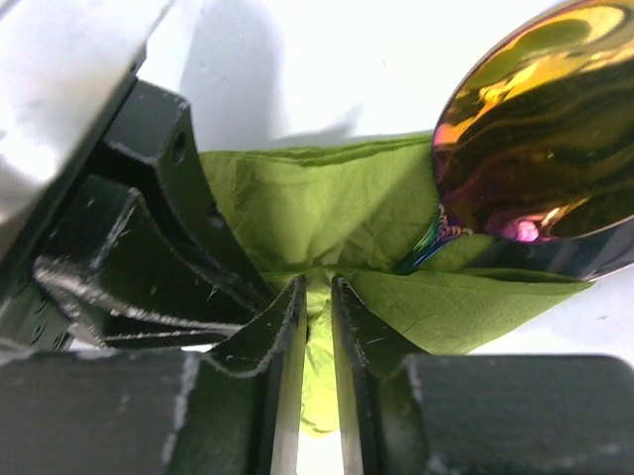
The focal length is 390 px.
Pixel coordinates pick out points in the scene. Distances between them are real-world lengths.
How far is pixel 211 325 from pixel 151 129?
0.065 metres

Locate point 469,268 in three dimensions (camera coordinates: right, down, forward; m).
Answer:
(0.044, 0.009, 0.115)

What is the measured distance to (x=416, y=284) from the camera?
12.0 cm

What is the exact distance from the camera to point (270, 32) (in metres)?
0.116

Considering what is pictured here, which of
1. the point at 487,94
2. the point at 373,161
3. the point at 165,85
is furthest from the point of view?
the point at 165,85

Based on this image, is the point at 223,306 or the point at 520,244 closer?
the point at 520,244

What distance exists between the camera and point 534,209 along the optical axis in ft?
0.291

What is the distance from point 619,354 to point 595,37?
81 mm

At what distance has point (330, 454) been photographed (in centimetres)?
23.0

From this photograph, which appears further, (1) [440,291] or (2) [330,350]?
(2) [330,350]

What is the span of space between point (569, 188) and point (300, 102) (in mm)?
79

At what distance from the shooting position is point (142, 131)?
0.085 meters

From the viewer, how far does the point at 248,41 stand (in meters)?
0.123

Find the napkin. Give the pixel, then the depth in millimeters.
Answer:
(298, 198), 133 millimeters

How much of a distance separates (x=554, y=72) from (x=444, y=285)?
0.199 feet

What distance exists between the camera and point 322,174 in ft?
0.388

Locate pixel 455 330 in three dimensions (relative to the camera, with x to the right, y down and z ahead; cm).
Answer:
(4.0, 2.7, 11.7)

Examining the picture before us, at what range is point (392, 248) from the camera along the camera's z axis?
126 mm
